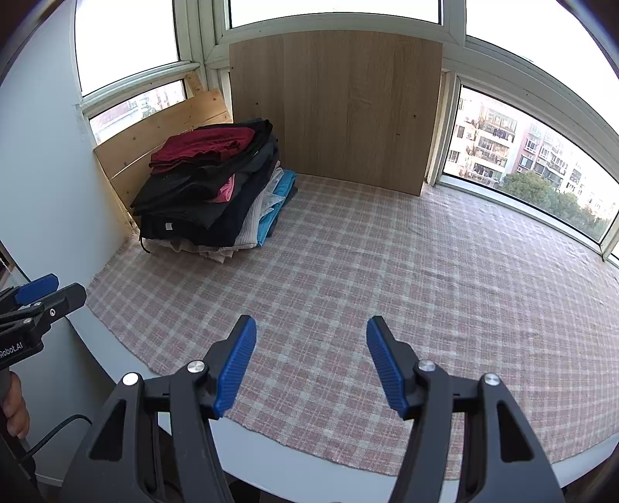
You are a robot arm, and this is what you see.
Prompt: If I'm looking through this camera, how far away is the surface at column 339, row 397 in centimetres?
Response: 26.6

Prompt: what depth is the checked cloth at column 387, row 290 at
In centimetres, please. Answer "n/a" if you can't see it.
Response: 37.4

